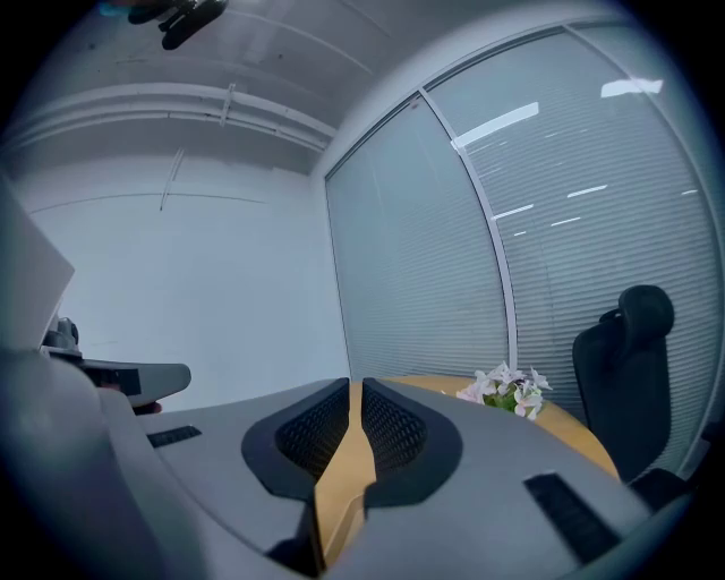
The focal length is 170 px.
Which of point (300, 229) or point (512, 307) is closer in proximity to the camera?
point (512, 307)

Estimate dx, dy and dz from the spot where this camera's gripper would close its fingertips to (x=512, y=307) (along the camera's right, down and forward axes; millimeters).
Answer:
(497, -2, 354)

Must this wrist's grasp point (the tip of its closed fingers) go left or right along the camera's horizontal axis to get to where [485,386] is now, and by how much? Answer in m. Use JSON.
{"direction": "right", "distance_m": 0.248}

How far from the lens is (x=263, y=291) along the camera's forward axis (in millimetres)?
943

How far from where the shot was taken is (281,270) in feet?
3.390

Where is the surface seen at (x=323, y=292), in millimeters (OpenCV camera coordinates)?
(-282, 5, 1173)

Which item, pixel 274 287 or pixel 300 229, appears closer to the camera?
pixel 274 287

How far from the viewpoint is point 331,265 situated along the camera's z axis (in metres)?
1.134

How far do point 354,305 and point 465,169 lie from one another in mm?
870

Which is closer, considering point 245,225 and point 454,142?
point 454,142

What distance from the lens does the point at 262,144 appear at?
1085 millimetres

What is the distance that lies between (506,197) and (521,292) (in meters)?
0.326

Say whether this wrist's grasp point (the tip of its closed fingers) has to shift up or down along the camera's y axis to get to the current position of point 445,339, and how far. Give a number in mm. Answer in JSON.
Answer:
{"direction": "down", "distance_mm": 138}

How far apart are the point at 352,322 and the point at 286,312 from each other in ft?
1.370

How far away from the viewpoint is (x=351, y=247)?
1003mm

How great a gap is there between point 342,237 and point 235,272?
69.0 cm

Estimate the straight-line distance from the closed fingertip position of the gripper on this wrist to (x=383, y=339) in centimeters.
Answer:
79.6

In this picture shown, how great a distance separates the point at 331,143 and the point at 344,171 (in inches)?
14.92

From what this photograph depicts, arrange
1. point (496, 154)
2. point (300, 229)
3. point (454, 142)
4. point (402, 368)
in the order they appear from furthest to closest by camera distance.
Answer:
point (300, 229)
point (402, 368)
point (454, 142)
point (496, 154)

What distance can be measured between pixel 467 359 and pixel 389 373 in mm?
418

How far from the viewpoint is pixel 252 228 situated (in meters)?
0.965

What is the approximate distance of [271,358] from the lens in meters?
0.892

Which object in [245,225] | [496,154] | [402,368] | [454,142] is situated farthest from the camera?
[245,225]

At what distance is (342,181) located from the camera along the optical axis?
1029mm

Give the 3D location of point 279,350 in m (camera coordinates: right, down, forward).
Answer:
(-0.501, 0.346, 0.925)

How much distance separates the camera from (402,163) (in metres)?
0.712

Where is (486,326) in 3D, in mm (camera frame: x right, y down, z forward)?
(439, 124, 532)
